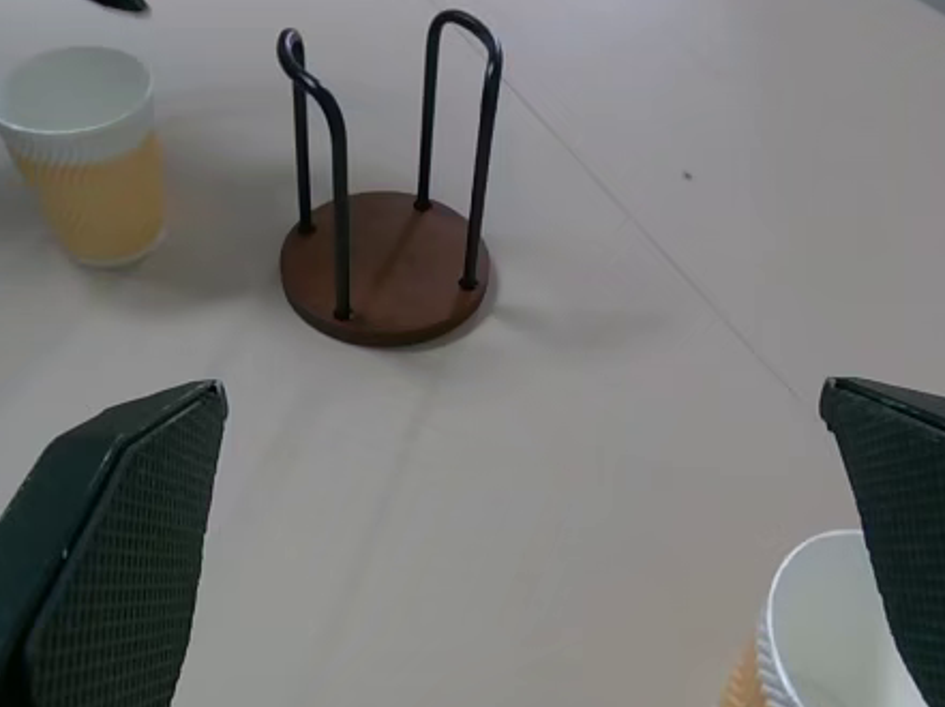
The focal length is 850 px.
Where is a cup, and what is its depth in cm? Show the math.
Position in the image: (71, 110)
Edges: (47, 54), (153, 247)
Size in pixels = √((153 - 47)² + (247 - 54)²) = 220 px
Physical size ≈ 10.1 cm
Distance = focal length × physical size / size in pixels = 850 × 10.1 / 220 = 39.0 cm
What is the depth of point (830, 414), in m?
0.10
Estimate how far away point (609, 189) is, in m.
0.48
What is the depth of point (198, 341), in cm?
38.6
